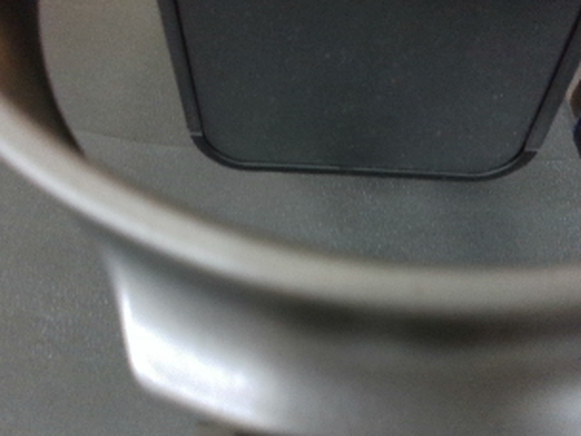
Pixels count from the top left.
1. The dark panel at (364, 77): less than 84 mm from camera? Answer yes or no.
No
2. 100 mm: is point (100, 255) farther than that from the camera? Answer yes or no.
Yes
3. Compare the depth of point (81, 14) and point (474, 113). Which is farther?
Point (81, 14)
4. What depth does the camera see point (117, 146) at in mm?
371 mm
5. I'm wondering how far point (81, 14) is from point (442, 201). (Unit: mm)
306 mm
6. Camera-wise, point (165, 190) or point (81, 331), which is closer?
Point (81, 331)
